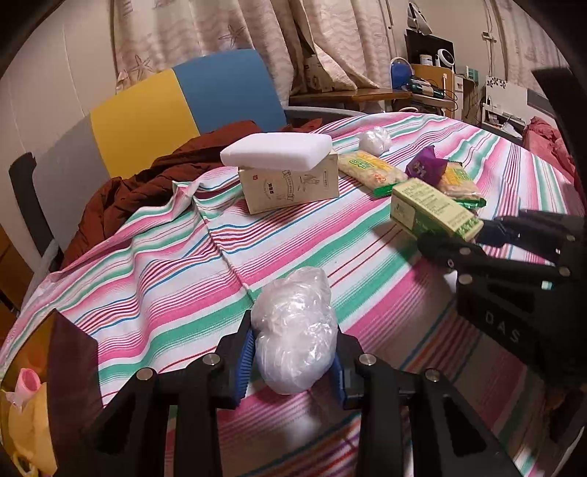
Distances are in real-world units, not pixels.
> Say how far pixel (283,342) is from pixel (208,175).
0.259 meters
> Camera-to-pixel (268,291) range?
0.105 meters
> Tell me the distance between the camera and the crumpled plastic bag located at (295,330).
0.084 meters
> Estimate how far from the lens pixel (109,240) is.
0.249 meters
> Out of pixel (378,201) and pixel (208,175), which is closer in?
pixel (378,201)
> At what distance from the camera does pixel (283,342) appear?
0.081 meters
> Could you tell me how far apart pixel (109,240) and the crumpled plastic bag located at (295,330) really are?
0.313 meters
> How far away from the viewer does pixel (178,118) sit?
0.635 meters
